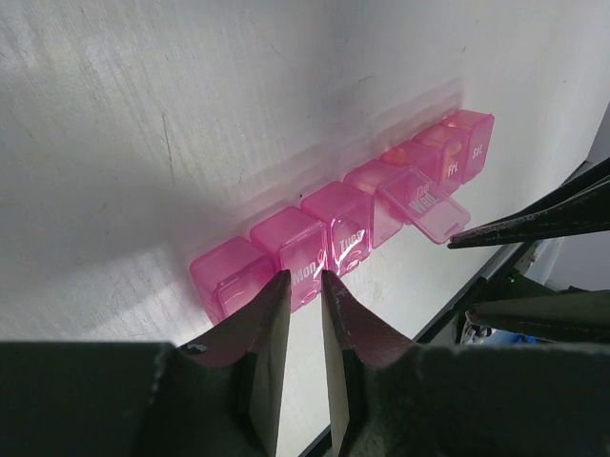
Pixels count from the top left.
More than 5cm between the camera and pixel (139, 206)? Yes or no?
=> Yes.
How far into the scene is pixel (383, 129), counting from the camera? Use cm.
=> 19.0cm.
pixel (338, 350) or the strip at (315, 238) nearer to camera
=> Pixel (338, 350).
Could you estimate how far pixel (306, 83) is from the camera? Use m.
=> 0.146m.
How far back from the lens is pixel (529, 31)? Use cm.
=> 24.6cm.
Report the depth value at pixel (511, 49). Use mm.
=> 241mm.
